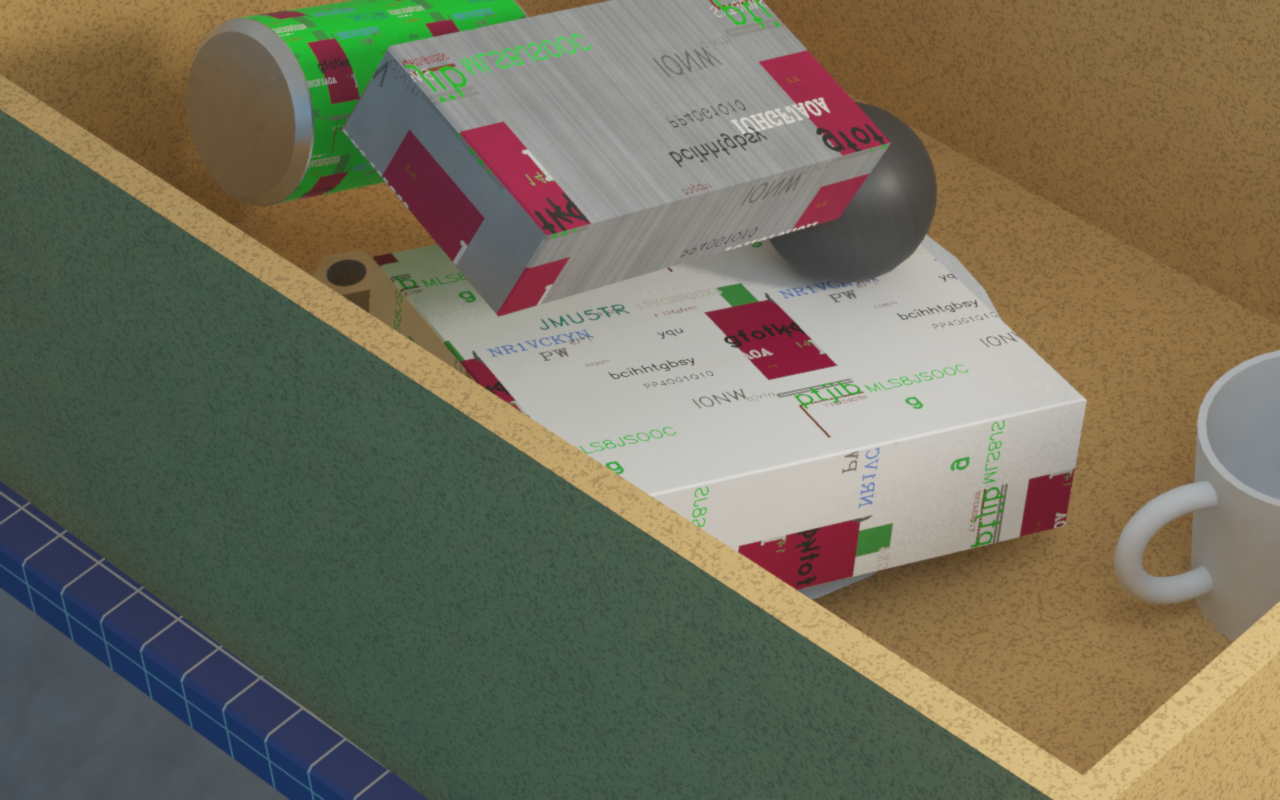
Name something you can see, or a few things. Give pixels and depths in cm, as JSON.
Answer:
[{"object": "box", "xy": [611, 142], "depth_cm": 123.2}]

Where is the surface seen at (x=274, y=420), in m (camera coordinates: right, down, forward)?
(-0.122, 0.007, 1.240)

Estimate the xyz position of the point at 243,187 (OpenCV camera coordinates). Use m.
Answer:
(-0.139, -0.074, 1.299)

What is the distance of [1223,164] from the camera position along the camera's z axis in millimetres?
1433

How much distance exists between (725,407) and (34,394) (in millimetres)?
266

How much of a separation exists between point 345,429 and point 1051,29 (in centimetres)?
39.8

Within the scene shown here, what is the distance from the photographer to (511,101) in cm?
122.2

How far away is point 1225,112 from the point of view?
1.416m

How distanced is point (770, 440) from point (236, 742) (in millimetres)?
237

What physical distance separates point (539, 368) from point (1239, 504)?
249mm

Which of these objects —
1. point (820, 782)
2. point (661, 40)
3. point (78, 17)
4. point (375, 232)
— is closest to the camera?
point (820, 782)

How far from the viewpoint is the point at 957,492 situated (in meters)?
1.319

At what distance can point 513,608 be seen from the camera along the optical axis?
1186 millimetres

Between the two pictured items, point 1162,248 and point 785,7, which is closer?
point 1162,248

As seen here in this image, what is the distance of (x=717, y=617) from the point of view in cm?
109.2

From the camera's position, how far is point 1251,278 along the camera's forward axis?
4.784 feet

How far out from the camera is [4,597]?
189.0 cm

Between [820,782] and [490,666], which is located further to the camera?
[490,666]
